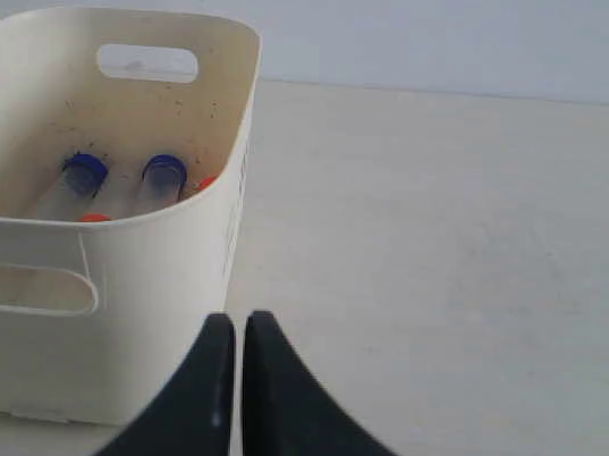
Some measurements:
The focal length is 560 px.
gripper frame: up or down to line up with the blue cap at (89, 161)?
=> Down.
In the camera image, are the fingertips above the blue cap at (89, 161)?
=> No.
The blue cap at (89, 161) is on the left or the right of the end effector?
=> Left.
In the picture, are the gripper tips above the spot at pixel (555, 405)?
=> Yes.
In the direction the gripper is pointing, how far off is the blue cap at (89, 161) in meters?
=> 0.333 metres.
